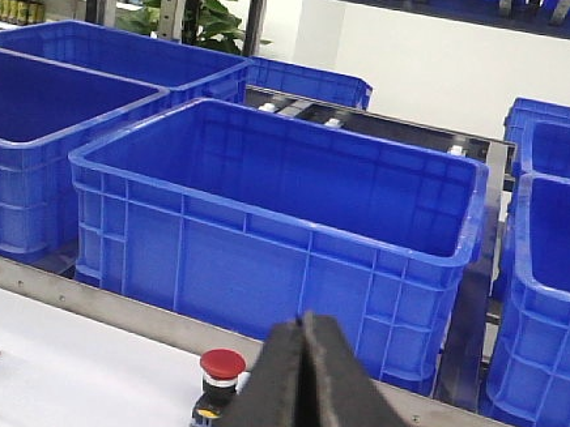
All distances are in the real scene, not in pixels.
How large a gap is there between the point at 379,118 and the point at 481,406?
1.062 m

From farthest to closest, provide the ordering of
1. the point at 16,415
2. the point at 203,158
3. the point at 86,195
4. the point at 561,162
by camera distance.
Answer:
the point at 561,162, the point at 203,158, the point at 86,195, the point at 16,415

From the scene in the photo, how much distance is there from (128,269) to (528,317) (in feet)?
1.355

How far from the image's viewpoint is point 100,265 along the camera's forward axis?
2.373ft

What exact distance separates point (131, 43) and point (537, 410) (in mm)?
1041

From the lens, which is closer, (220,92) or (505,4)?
(220,92)

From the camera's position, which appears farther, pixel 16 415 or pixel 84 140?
pixel 84 140

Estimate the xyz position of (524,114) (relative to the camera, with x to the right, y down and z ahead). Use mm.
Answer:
(678, -281, 1813)

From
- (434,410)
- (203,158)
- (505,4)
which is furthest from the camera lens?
(505,4)

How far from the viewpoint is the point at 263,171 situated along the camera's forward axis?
95.3 cm

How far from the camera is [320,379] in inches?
3.58

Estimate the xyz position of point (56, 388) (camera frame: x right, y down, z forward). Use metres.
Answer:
(-0.209, 0.160, 0.602)

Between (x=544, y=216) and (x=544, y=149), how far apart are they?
0.969ft

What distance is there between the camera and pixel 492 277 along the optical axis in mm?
873

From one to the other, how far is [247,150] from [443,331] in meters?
0.431

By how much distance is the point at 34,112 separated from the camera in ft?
3.404

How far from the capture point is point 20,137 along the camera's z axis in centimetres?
106.1

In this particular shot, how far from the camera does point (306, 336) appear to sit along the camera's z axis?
0.105m

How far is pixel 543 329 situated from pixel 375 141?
0.385m

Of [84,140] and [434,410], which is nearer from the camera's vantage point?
[434,410]

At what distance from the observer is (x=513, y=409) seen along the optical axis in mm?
613

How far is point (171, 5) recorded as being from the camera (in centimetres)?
184.4

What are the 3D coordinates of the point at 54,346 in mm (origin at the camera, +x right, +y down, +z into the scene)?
(-235, 136, 668)
